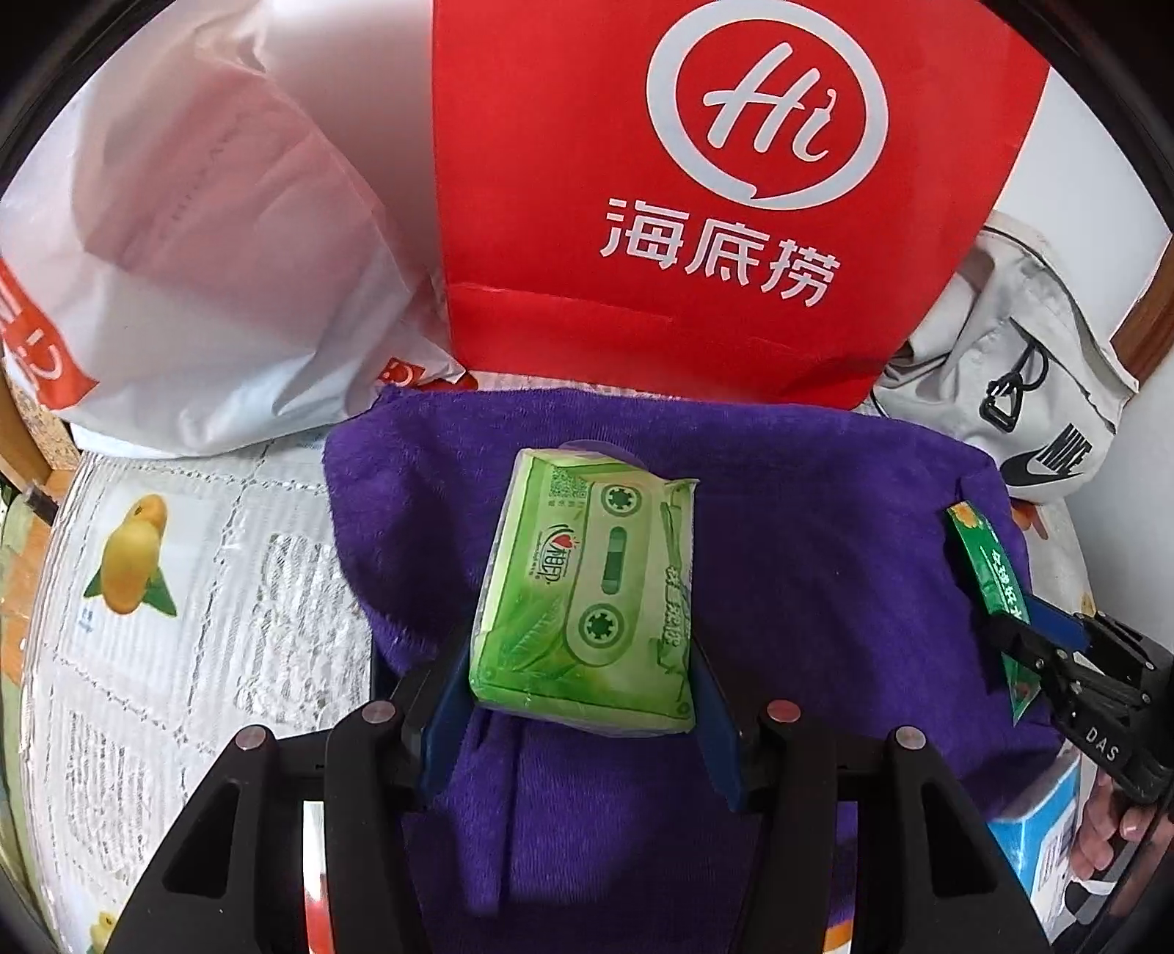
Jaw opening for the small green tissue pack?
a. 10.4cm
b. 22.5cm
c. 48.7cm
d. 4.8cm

d. 4.8cm

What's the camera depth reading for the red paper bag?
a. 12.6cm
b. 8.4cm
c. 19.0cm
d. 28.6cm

a. 12.6cm

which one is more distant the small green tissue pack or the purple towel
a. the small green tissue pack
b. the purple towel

b. the purple towel

